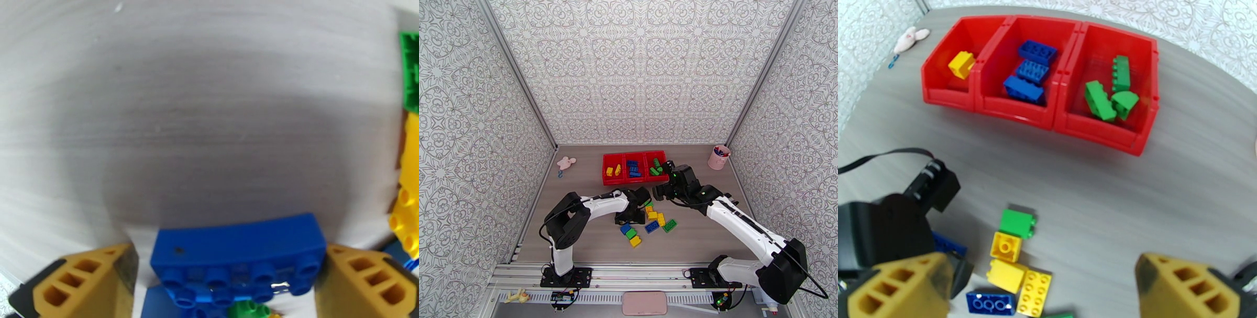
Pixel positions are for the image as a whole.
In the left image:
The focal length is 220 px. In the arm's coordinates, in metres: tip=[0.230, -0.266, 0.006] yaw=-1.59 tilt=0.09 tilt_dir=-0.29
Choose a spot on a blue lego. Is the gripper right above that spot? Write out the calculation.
Blue lego: pixel (238, 256)
Where the gripper would land: (224, 260)
Gap right in the image ≈ 0.003 m
Gap up in the image ≈ 0.023 m
Image right, in the arm's axes = (cos(yaw), sin(yaw)) = (cos(-1.59), sin(-1.59)) = (-0.019, -1.000)
Image up, in the arm's axes = (-sin(yaw), cos(yaw)) = (1.000, -0.019)
Move = gap right · image right + gap up · image up = 0.003 · (-0.019, -1.000) + 0.023 · (1.000, -0.019) = (0.023, -0.003) m
New position = tip + move = (0.230, -0.266) + (0.023, -0.003) = (0.253, -0.269) m
Distance to move = √(0.023² + (-0.003)²) = 0.023 m
Lined up (within 0.02 m)? 0.023 ≥ 0.02, so no
